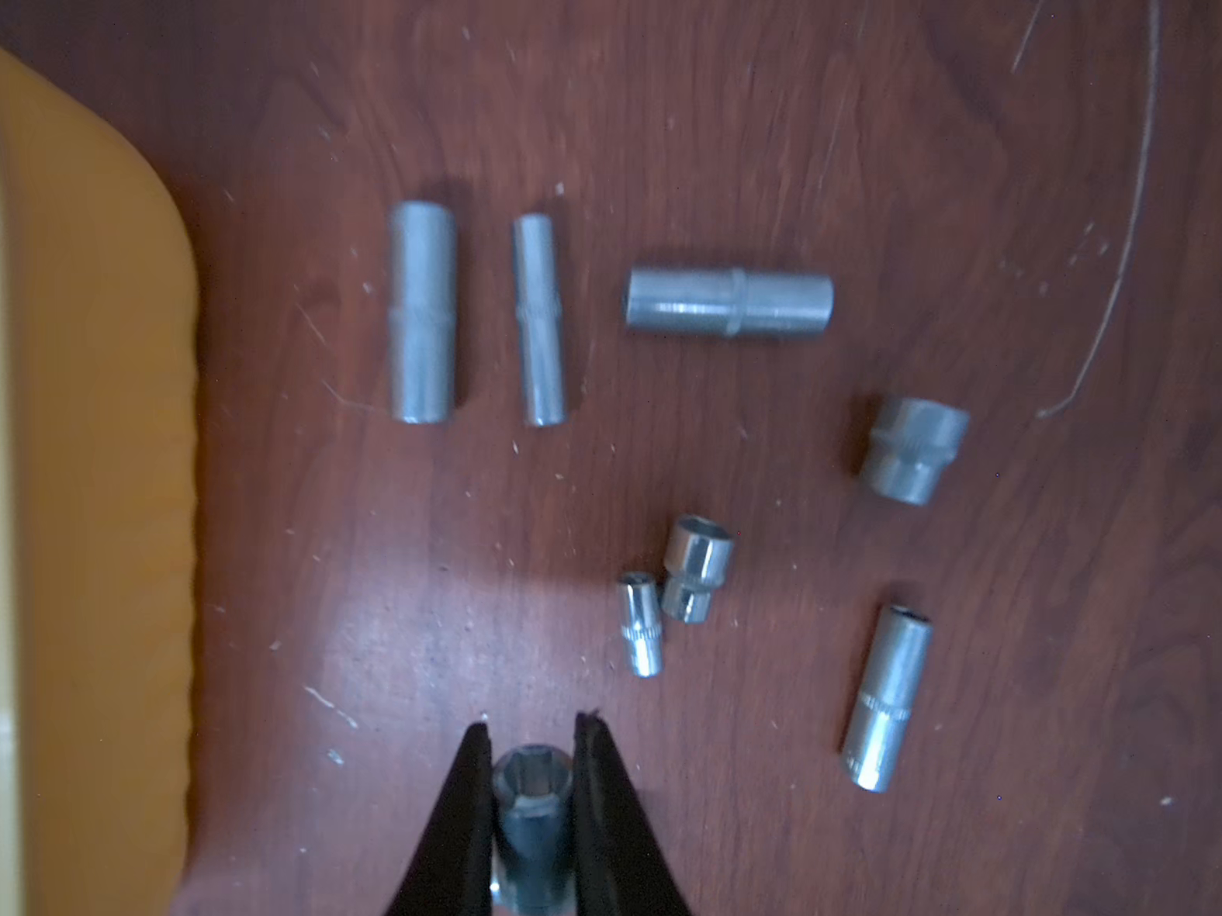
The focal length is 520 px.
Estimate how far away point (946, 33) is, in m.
0.125
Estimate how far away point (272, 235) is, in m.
0.136
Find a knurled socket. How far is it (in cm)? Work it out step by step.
Pixel: (699, 551)
Edge pixels: (663, 562), (725, 578)
Size in pixels = sqrt((725 - 663)^2 + (578 - 562)^2) = 64 px
Real size ≈ 1.5 cm
Distance from the camera = focal length * real size / size in pixels = 520 * 1.5 / 64 = 12.2 cm
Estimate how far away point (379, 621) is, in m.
0.148
